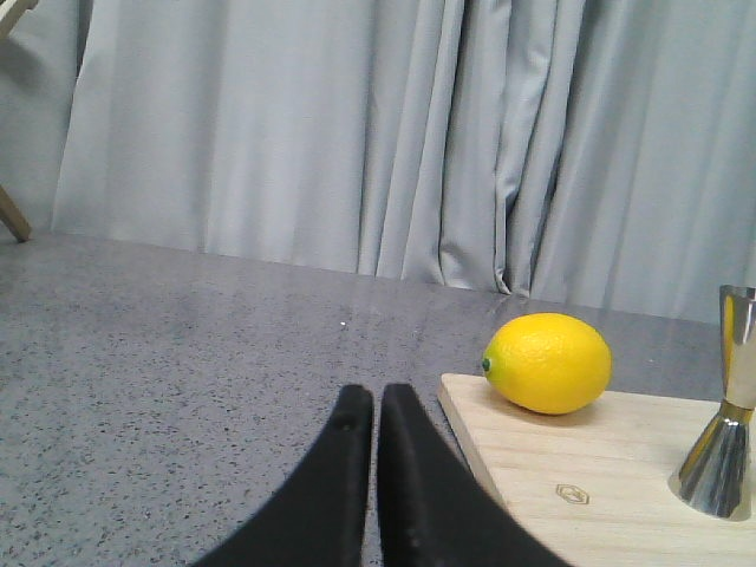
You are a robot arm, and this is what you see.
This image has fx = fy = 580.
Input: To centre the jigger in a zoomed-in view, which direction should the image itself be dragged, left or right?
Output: Left
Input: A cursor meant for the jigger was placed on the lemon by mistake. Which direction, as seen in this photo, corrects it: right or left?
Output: Right
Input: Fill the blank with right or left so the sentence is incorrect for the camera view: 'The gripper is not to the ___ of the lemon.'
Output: Left
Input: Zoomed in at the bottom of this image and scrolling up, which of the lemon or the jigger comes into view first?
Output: The jigger
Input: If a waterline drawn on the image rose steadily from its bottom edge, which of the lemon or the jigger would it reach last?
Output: The lemon
